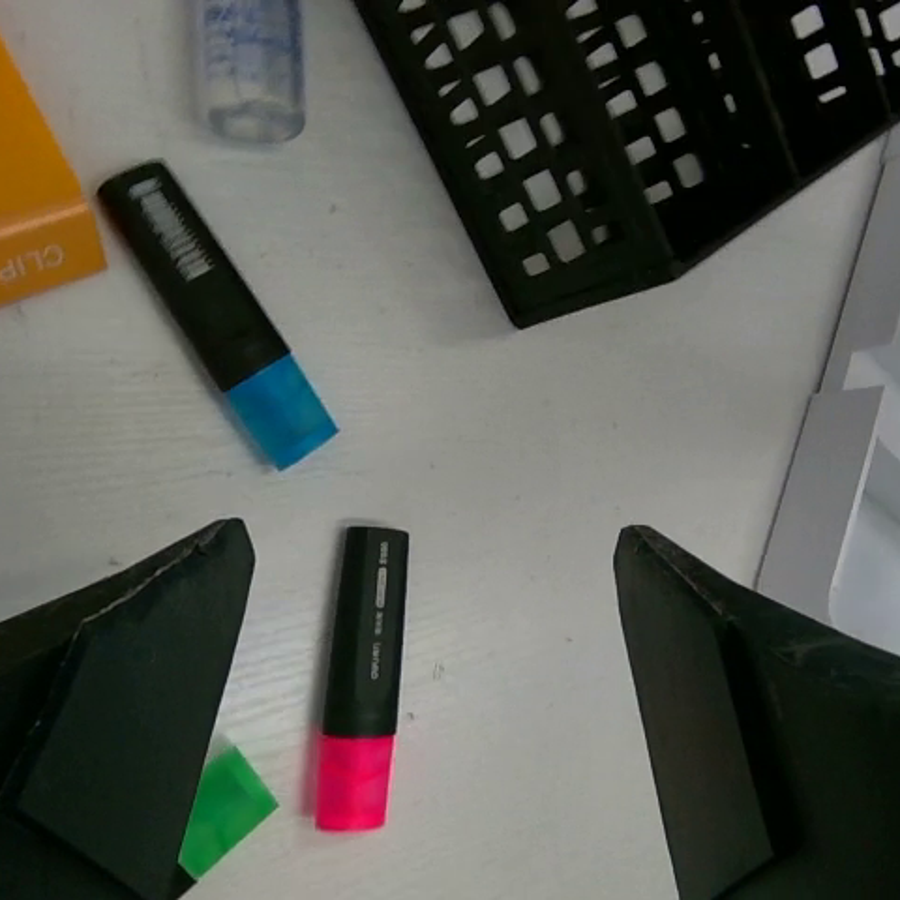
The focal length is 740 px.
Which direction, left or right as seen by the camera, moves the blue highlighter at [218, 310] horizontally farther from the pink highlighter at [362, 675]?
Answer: left
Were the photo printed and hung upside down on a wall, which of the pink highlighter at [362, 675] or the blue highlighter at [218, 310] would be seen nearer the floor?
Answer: the blue highlighter
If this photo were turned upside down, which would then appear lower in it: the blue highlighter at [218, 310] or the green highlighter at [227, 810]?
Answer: the blue highlighter
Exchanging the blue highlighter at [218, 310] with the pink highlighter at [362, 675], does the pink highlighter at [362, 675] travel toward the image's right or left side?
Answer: left
